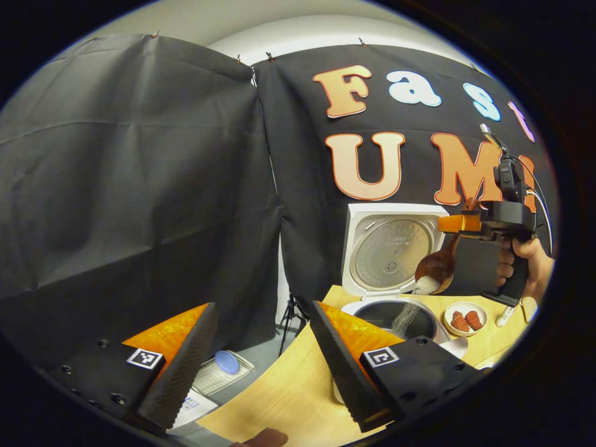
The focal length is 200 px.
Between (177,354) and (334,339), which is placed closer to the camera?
(177,354)

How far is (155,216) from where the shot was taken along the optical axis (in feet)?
1.468

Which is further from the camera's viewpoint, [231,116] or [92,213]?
[231,116]

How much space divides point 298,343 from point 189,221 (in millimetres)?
533

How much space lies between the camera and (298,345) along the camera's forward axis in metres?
0.454

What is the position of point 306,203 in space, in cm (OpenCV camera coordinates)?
(4.3, -10.9, 97.9)

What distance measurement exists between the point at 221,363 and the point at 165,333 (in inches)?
46.07

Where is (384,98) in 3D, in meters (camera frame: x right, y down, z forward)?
(0.405, -0.594, 0.627)

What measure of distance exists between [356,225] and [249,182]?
1.944ft

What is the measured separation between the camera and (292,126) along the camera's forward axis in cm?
90.3

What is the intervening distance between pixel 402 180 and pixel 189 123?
821 mm

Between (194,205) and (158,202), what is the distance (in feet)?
0.426

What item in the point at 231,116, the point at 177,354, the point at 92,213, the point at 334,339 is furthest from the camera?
the point at 231,116

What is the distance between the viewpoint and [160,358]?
2.02 inches

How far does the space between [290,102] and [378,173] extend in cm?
62.1

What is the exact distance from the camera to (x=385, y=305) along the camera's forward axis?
42.6cm

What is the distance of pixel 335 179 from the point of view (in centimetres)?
85.5

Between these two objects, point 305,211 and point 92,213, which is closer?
point 92,213

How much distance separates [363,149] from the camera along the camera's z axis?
2.441ft

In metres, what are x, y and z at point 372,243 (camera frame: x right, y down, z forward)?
(0.161, 0.046, 0.400)

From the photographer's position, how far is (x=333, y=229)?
94.7 cm

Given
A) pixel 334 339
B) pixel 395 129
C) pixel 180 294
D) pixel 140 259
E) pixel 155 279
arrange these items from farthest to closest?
pixel 395 129 > pixel 180 294 > pixel 155 279 > pixel 140 259 > pixel 334 339

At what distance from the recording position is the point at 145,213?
419mm
